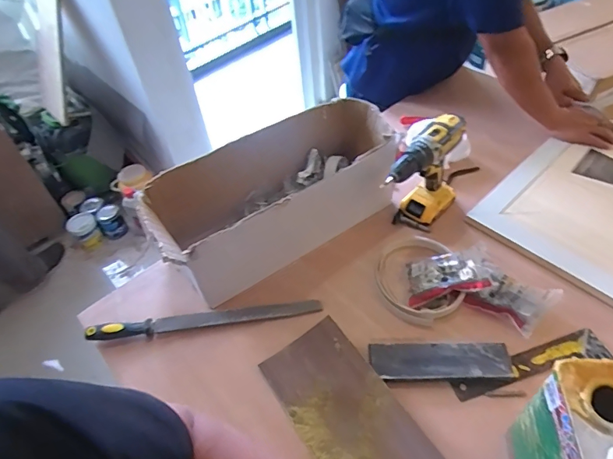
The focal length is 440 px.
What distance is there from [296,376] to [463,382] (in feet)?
0.86

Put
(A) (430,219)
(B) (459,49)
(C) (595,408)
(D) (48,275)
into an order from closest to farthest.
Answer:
1. (C) (595,408)
2. (A) (430,219)
3. (B) (459,49)
4. (D) (48,275)

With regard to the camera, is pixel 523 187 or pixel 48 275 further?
pixel 48 275

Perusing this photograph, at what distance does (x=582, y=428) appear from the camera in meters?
0.44

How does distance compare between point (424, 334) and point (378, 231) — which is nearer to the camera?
point (424, 334)

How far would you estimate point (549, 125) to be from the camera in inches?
41.16

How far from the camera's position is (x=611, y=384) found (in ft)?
1.50

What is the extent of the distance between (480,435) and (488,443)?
0.01m

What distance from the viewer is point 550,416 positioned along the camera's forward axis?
498mm

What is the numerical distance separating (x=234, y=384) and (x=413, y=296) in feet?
1.11

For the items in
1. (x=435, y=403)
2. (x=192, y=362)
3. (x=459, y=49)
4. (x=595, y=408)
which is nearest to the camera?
(x=595, y=408)

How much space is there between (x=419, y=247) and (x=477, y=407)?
1.026ft

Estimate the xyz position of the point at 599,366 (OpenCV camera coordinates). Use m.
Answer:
(0.310, 0.145, 0.467)

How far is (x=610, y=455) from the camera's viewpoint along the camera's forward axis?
0.42m

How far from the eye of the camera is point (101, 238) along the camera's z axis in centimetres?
198.3

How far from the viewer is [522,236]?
0.90 meters

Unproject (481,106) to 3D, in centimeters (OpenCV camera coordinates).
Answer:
(45.5, -32.0, 114.7)

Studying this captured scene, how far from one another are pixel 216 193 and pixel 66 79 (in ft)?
4.93

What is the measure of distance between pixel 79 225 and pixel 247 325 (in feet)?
4.83

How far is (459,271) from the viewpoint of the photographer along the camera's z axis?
2.541 feet

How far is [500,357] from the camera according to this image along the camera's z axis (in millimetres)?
698

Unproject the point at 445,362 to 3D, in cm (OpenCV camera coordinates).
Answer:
(22.1, 21.1, 70.1)

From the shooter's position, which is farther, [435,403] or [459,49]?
[459,49]
